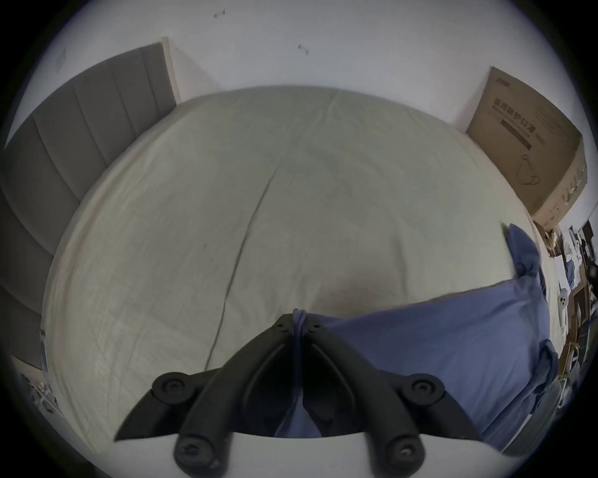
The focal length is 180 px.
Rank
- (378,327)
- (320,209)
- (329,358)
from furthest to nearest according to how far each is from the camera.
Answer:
(320,209)
(378,327)
(329,358)

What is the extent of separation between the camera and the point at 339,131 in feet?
0.984

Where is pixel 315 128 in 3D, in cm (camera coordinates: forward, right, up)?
(29.8, 3.2, 21.4)

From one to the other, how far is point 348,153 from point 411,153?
15.2cm

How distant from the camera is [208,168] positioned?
0.753 feet

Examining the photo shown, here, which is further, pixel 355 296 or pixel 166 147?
pixel 166 147

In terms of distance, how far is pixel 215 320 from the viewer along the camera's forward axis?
13.0 cm

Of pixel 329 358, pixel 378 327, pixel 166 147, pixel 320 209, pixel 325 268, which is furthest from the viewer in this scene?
pixel 166 147

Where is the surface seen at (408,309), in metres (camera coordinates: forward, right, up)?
(0.133, 0.100, -0.064)

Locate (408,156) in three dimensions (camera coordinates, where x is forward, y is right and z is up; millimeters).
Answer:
(274, 209, 160)

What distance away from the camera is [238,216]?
0.602 ft

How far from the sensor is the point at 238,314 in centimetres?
13.4

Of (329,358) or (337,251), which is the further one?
(337,251)

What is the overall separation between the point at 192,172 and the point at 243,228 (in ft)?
0.475

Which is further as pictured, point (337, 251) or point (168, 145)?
point (168, 145)

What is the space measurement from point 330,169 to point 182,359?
0.275m

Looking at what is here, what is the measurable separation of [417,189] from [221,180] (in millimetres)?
282

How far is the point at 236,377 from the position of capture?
5.0cm

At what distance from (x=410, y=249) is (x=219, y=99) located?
71.2 cm

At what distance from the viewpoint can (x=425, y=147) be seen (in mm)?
312

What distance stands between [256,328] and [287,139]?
0.282 meters

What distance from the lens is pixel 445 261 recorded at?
16.4 centimetres

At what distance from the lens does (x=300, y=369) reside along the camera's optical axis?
0.276ft
